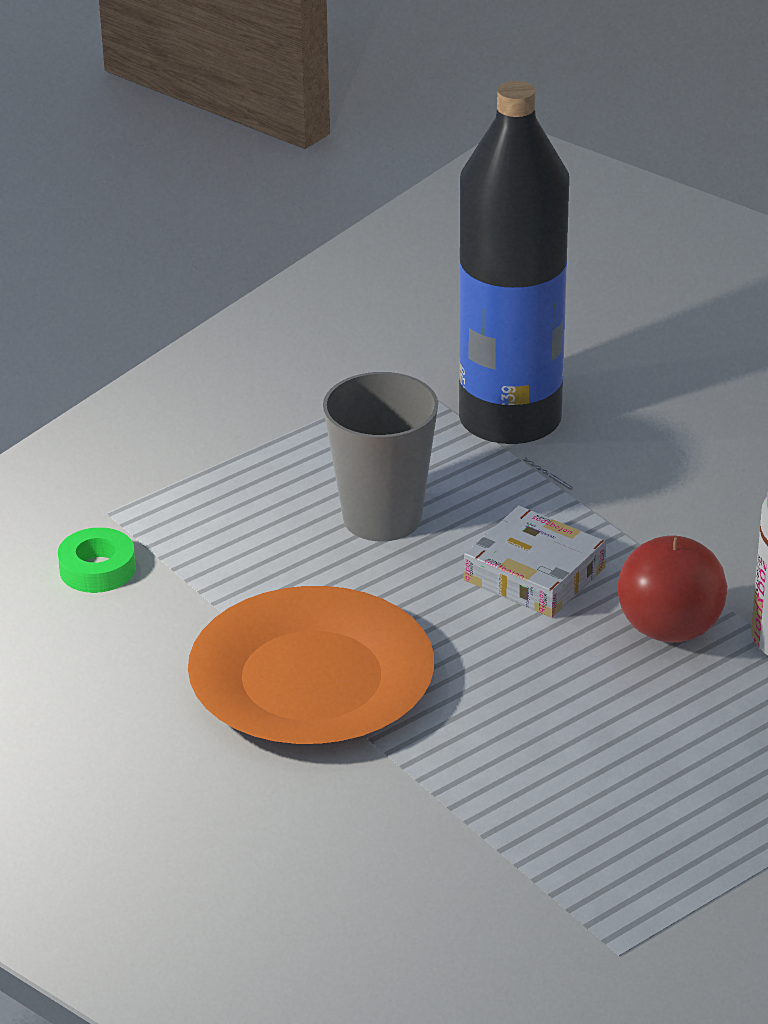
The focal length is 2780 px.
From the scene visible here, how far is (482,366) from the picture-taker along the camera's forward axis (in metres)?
2.305

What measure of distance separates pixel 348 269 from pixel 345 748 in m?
0.664

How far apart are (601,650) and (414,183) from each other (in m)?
2.235

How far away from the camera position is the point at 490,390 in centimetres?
231.5

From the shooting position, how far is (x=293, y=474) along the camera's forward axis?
7.582ft

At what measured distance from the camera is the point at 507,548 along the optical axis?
7.157ft

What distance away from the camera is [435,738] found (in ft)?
6.706

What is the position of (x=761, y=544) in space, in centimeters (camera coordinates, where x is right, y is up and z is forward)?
(28.1, -2.4, 206.8)

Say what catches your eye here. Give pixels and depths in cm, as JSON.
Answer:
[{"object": "plate", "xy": [311, 664], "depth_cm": 210.7}]

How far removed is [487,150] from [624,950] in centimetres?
67.8

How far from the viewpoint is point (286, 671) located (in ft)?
6.893

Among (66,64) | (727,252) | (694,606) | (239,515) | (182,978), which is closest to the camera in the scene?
(182,978)

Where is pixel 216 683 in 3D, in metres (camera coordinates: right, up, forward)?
(-0.125, -0.128, 2.079)

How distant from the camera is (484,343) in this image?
229.0 centimetres

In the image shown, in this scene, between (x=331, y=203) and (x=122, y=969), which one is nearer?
(x=122, y=969)

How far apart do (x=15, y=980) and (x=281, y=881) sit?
196 millimetres

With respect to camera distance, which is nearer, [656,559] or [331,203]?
[656,559]

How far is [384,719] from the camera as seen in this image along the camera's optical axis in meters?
2.038
